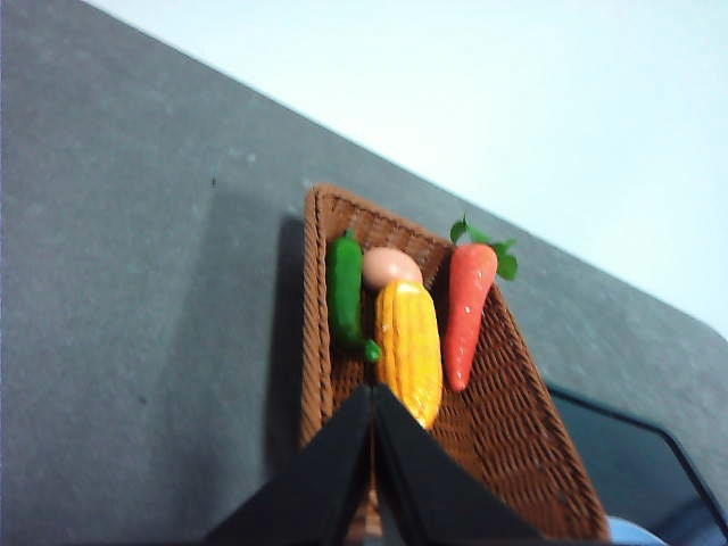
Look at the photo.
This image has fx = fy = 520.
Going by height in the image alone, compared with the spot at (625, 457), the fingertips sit higher.
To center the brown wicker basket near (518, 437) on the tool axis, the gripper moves 10.1 centimeters right and 16.4 centimeters down.
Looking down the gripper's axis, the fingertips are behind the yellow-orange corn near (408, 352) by 19.6 centimeters.
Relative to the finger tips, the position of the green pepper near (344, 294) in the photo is higher.
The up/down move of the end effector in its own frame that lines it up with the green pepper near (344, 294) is 7.6 centimeters down.
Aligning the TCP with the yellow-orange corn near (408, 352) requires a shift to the right.
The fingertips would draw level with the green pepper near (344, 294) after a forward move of 24.5 centimeters.
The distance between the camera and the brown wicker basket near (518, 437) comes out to 36.4 centimeters.
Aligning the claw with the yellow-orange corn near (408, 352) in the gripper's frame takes 2.3 centimeters right and 9.7 centimeters down.
